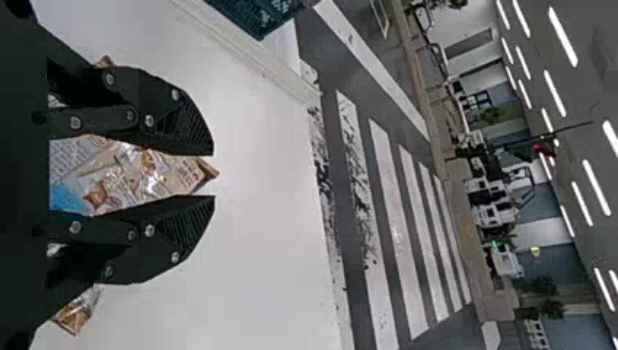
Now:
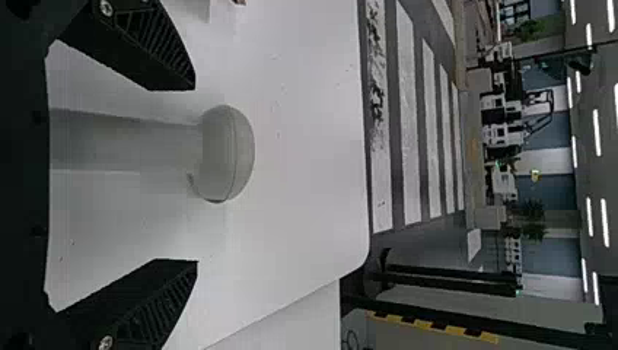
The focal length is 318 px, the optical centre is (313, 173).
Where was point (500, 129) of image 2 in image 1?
[489, 209]
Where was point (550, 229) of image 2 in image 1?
[568, 306]
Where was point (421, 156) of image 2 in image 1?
[417, 258]
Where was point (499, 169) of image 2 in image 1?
[498, 250]
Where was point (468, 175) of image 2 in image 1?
[468, 263]
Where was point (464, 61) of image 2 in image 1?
[441, 155]
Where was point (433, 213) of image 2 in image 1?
[440, 316]
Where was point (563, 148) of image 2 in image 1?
[555, 217]
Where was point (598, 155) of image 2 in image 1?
[590, 225]
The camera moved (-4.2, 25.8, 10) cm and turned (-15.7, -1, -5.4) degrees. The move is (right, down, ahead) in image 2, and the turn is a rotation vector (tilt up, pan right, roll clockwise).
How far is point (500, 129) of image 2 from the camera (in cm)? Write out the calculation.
Same point in image 1: (489, 209)
Lens distortion: small
With the camera's turn undone = (489, 209) rotated by (15.7, 1, 5.4) degrees = (496, 138)
Disparity in y = 138 - 129 = 9 px, too small to triangulate
Depth by eye ~ 801.2 cm
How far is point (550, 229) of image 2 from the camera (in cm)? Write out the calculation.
Same point in image 1: (568, 306)
Lens distortion: small
With the camera's turn undone = (568, 306) rotated by (15.7, 1, 5.4) degrees = (547, 235)
Disparity in y = 235 - 229 = 6 px, too small to triangulate
Depth by eye ~ 1235.1 cm
